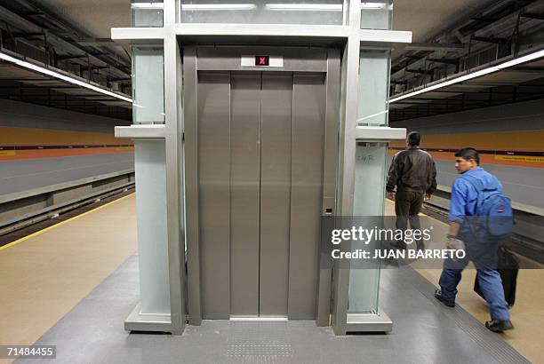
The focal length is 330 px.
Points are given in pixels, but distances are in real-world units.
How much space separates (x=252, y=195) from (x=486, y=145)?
7451 mm

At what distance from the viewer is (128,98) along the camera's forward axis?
838cm

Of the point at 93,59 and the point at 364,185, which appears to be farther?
the point at 93,59

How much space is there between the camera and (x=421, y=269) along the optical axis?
173 inches

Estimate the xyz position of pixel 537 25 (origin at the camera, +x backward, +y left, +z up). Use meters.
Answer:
(-5.05, -4.12, 2.44)

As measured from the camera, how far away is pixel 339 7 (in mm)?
2674

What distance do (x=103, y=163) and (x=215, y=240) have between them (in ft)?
38.1

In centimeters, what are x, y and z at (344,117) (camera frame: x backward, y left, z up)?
(-265, -59, 52)

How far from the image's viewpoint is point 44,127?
864cm

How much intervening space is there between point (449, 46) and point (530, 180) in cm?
301

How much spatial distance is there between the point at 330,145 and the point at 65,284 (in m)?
3.41

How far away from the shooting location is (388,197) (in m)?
11.1

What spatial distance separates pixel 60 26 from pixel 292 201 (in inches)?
223

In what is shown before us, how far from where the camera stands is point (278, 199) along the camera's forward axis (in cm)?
289

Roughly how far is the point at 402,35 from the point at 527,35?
377cm

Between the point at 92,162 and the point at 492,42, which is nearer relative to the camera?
the point at 492,42

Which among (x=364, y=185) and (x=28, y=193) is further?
(x=28, y=193)

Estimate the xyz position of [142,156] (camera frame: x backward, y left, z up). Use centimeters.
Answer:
(-280, 111, 22)

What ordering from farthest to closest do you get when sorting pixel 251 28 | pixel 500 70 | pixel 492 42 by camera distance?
pixel 492 42
pixel 500 70
pixel 251 28

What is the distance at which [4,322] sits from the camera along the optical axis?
2.96 m

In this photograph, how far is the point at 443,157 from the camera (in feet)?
34.6

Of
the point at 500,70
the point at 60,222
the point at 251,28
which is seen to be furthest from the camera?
the point at 60,222

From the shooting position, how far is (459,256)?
314cm
